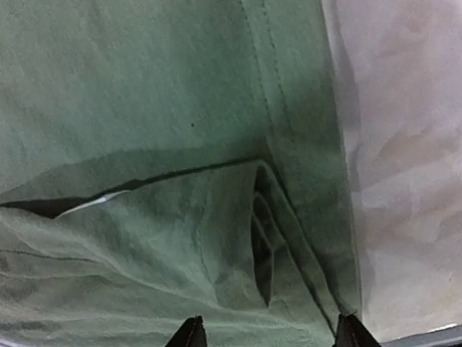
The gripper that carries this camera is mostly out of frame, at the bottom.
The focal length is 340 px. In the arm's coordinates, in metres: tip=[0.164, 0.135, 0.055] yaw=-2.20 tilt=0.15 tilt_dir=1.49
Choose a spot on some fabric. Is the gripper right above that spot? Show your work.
Fabric: pixel (126, 52)
Where the gripper would land: (282, 242)
Gap right in the image: about -0.053 m
Gap up in the image: about 0.071 m
Image right, in the arm's axes = (cos(yaw), sin(yaw)) = (cos(-2.20), sin(-2.20)) = (-0.589, -0.808)
Image up, in the arm's axes = (-sin(yaw), cos(yaw)) = (0.808, -0.589)
Move = gap right * image right + gap up * image up = -0.053 * (-0.589, -0.808) + 0.071 * (0.808, -0.589) = (0.089, 0.001) m
Goal = tip + move = (0.164, 0.135) + (0.089, 0.001) = (0.253, 0.136) m
Distance to move = sqrt(0.089^2 + 0.001^2) = 0.089 m
Lined up (within 0.02 m)? 0.089 >= 0.02, so no
